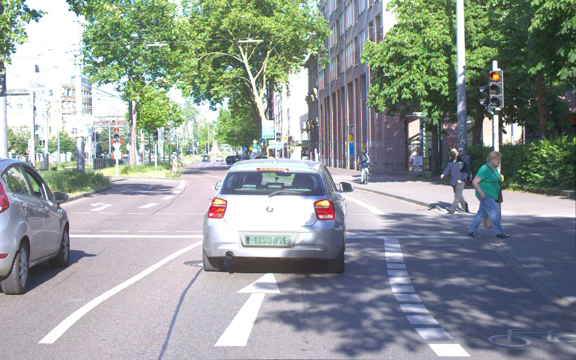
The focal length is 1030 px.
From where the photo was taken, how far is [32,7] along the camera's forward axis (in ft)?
88.7

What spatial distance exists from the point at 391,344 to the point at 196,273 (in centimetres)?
491

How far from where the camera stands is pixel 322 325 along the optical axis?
9.30 meters

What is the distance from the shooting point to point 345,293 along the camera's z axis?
11339mm

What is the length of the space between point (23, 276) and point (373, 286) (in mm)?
3973

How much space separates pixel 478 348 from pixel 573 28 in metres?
21.7

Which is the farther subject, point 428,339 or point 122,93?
point 122,93

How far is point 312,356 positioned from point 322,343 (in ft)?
1.29

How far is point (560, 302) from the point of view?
1080 centimetres

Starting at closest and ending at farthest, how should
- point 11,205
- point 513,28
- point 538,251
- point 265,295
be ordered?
1. point 11,205
2. point 265,295
3. point 538,251
4. point 513,28

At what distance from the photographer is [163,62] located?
68162 millimetres

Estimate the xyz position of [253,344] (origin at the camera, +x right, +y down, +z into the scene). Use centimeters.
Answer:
(-27, 136, 836)

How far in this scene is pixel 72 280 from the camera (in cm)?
1228

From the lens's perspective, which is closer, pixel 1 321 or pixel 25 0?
pixel 1 321

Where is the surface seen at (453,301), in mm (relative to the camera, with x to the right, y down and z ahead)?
(1758, 1306, 10772)

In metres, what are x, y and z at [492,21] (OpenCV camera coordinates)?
(8.78, -6.54, 43.65)

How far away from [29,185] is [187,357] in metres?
3.92

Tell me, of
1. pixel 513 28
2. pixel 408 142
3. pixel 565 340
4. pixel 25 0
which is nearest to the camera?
pixel 565 340

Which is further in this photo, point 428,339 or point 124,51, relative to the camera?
point 124,51

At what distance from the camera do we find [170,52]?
6721cm

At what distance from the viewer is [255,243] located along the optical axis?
12.3m

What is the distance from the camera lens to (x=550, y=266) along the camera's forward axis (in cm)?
1360

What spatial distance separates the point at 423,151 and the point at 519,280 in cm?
6096
